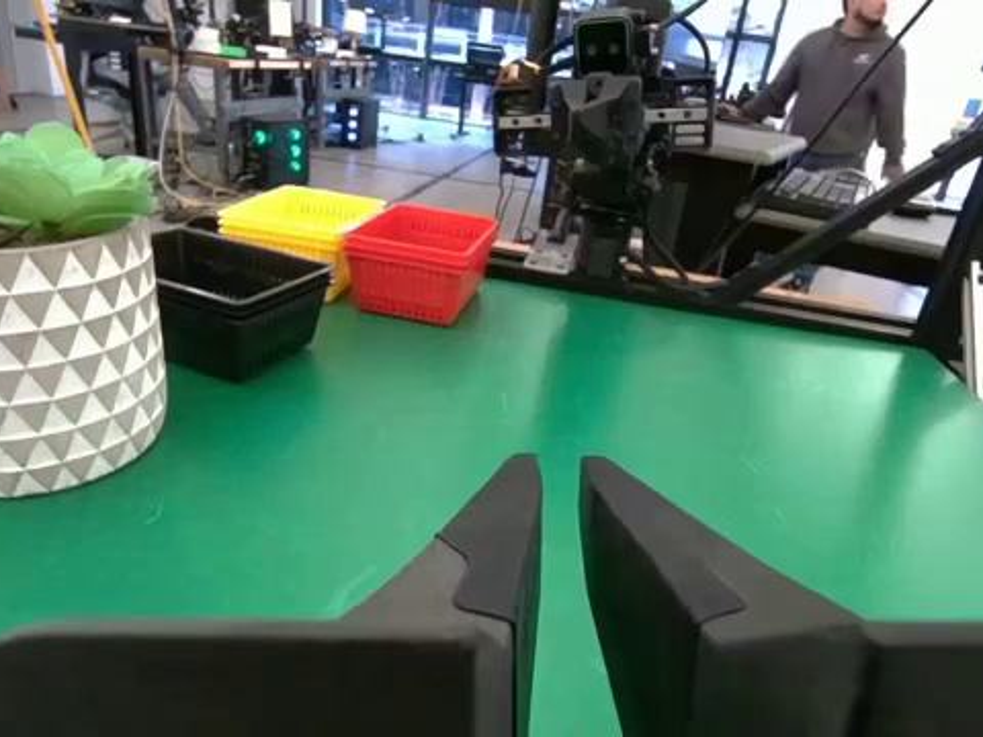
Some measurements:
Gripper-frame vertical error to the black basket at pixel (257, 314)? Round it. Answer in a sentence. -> Go 5 centimeters down.
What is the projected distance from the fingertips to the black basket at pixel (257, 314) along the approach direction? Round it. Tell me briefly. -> Something like 32 centimeters.
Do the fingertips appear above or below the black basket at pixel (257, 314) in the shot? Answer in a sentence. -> In the shot, the fingertips are below the black basket at pixel (257, 314).
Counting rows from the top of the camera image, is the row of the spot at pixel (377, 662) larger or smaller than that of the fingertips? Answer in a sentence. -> The row number is larger for the spot at pixel (377, 662).
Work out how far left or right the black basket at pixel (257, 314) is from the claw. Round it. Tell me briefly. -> Close to 17 centimeters to the left.
